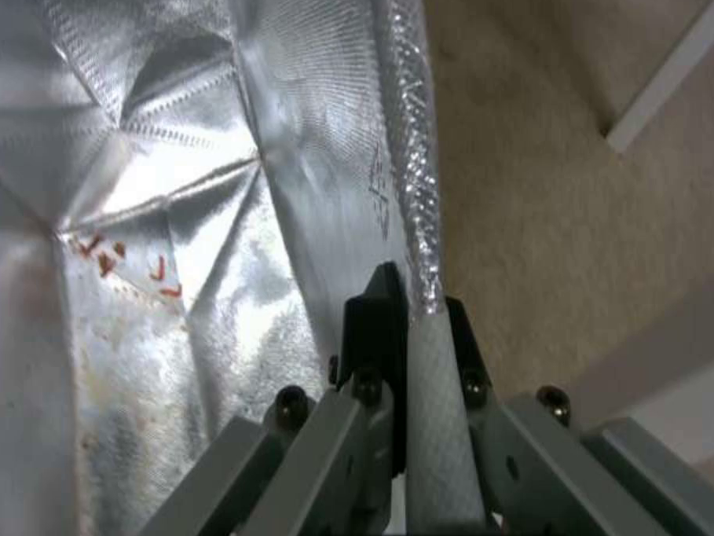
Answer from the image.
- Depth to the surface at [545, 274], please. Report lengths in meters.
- 0.434 m
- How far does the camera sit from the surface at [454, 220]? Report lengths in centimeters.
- 44.5 cm
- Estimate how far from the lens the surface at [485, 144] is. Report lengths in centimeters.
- 51.7 cm
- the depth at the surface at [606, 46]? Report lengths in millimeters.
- 724 mm
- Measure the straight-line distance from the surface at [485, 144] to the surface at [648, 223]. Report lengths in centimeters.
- 24.5 cm
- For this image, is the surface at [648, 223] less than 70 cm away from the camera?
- yes
